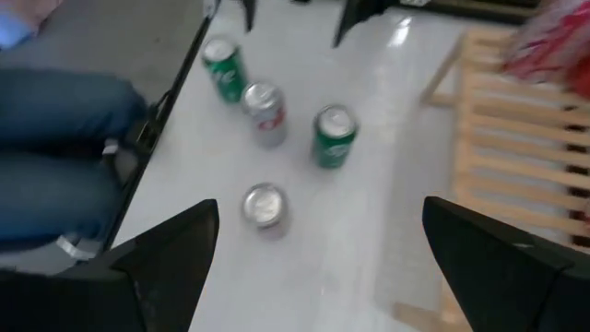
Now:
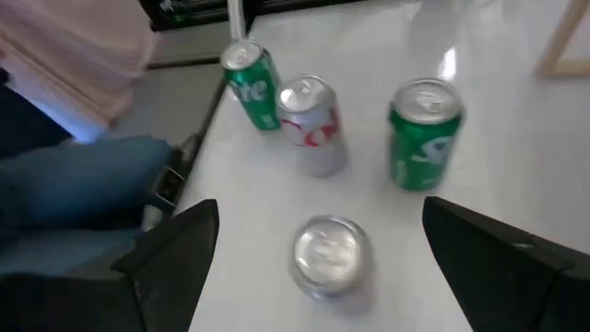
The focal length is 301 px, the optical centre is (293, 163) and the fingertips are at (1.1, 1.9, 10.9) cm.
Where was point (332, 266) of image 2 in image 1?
[264, 213]
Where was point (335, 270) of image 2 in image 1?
[265, 216]
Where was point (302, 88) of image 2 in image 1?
[261, 93]
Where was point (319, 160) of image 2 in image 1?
[266, 137]
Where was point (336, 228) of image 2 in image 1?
[269, 192]
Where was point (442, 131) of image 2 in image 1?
[342, 141]
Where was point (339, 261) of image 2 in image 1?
[269, 211]
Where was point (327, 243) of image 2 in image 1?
[263, 201]
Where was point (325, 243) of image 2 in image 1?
[262, 200]
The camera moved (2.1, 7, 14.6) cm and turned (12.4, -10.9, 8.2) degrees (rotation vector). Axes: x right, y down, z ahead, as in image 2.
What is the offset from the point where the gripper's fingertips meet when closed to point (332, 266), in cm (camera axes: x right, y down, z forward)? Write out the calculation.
Match in image 1: (264, 213)
Lens distortion: small
With the camera's turn undone = (264, 213) rotated by (-12.4, 10.9, -8.2) degrees = (334, 283)
Disparity in y = 283 - 266 = 17 px
Pixels from centre = 283 - 163 = 120 px
Depth = (focal length * move down - pixels from centre * move ahead) / disparity = (301 * 7 - 120 * 14.6) / 17 = (2107 - 1752) / 17 = 355 / 17 = 20.9 cm
Right of the camera = (x - centre x) * depth / focal length = (332 - 293) * 20.9 / 301 = 2.7 cm
Down from the camera = (y - centre y) * depth / focal length = (266 - 163) * 20.9 / 301 = 7.2 cm
From the fingertips = (right, down, depth) - fingertips = (2.7, 7.2, 20.9) - (1.1, 1.9, 10.9) = (1.6, 5.3, 10.0) cm
Between the fingers? no
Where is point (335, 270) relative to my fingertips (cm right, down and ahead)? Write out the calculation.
Match in image 1: (265, 216)
Lens distortion: small, but the parallax is too slight for a reliable depth
Depth by eye ≈ 20.4 cm
Right of the camera = (x - centre x) * depth / focal length = (335 - 293) * 20.4 / 301 = 2.8 cm
Down from the camera = (y - centre y) * depth / focal length = (270 - 163) * 20.4 / 301 = 7.3 cm
From the fingertips = (right, down, depth) - fingertips = (2.8, 7.3, 20.4) - (1.1, 1.9, 10.9) = (1.7, 5.4, 9.5) cm
Between the fingers? no
